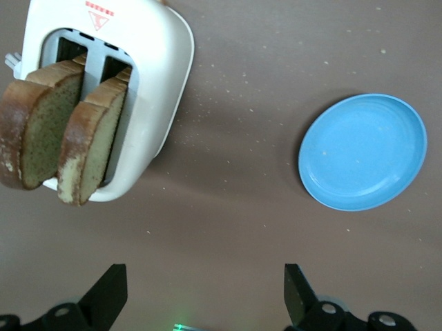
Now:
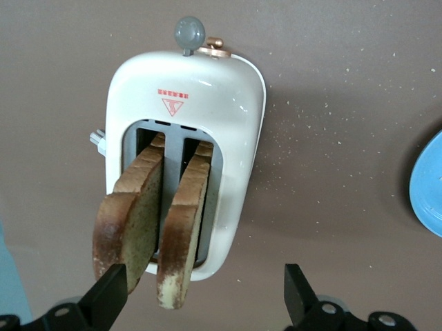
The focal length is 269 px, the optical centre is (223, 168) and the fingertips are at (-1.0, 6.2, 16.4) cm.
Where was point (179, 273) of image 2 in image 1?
[81, 157]
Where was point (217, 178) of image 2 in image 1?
[133, 99]
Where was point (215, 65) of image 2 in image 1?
out of view
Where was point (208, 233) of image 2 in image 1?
[118, 153]
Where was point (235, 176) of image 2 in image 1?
[150, 101]
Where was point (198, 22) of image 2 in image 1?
out of view
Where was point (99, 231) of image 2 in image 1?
[4, 107]
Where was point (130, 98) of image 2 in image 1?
[56, 3]
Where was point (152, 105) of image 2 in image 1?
[78, 15]
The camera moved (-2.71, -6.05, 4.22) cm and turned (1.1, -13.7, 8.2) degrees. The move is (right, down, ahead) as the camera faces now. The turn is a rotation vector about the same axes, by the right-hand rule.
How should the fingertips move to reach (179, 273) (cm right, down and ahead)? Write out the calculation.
Match in image 1: (81, 157)
Lens distortion: small
With the camera's turn undone = (81, 157) rotated by (-1.1, 13.7, -8.2) degrees = (155, 177)
Parallax in y = 177 - 273 = -96 px
Pixels from centre = 177 - 168 = 9 px
Depth = (focal length · move down - pixels from centre · move ahead) / parallax = (269 · (-6.05) - 9 · 4.22) / (-96) = (-1627.45 - 37.98) / (-96) = -1665.43 / (-96) = 17.3 cm
Right of the camera = (x - centre x) · depth / focal length = (179 - 223) · 17.3 / 269 = -2.8 cm
Down from the camera = (y - centre y) · depth / focal length = (273 - 168) · 17.3 / 269 = 6.8 cm
Offset = (right, down, depth) - fingertips = (-2.8, 6.8, 17.3) - (-1.0, 6.2, 16.4) = (-1.8, 0.6, 0.9) cm
Between the fingers? maybe
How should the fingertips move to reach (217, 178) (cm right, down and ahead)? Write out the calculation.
Match in image 1: (133, 99)
Lens distortion: small
With the camera's turn undone = (133, 99) rotated by (-1.1, 13.7, -8.2) degrees = (193, 116)
Parallax in y = 116 - 178 = -62 px
Pixels from centre = 116 - 168 = -52 px
Depth = (focal length · move down - pixels from centre · move ahead) / parallax = (269 · (-6.05) - (-52) · 4.22) / (-62) = (-1627.45 - (-219.44)) / (-62) = -1408.01 / (-62) = 22.7 cm
Right of the camera = (x - centre x) · depth / focal length = (217 - 223) · 22.7 / 269 = -0.5 cm
Down from the camera = (y - centre y) · depth / focal length = (178 - 168) · 22.7 / 269 = 0.8 cm
Offset = (right, down, depth) - fingertips = (-0.5, 0.8, 22.7) - (-1.0, 6.2, 16.4) = (0.5, -5.4, 6.3) cm
Between the fingers? no
